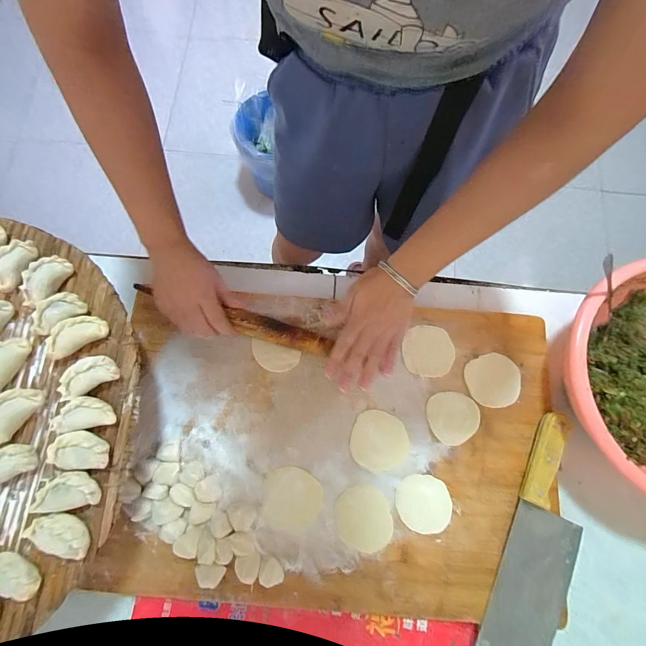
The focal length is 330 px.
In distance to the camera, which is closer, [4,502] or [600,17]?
[600,17]

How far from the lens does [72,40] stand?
0.301m

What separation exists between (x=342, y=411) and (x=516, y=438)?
0.222 metres

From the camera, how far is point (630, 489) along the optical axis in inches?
17.16

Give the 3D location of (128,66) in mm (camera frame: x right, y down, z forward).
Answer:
(-196, -259, 332)

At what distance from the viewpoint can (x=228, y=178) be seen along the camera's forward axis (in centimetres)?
133.7

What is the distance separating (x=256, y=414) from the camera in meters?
0.423

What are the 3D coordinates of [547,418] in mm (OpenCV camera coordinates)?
(281, 119, 412)

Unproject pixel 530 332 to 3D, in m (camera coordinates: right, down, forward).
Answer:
(0.282, 0.013, 0.446)

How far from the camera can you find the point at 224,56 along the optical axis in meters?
1.416

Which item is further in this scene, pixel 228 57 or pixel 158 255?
pixel 228 57

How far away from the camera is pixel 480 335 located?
17.55 inches

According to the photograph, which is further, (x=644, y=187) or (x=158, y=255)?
(x=644, y=187)

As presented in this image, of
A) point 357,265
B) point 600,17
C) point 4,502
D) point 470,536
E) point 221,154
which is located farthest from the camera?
point 221,154

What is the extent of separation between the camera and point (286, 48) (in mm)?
396

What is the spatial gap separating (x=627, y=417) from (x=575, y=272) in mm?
1154

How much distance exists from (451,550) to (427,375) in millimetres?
205

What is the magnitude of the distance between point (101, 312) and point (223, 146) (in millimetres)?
1259

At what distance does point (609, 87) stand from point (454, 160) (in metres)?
0.184

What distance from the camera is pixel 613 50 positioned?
22.8 cm

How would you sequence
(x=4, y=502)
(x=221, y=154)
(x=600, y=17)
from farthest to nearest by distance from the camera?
(x=221, y=154), (x=4, y=502), (x=600, y=17)

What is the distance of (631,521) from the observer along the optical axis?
1.375 feet

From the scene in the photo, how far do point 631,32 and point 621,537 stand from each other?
1.735 ft
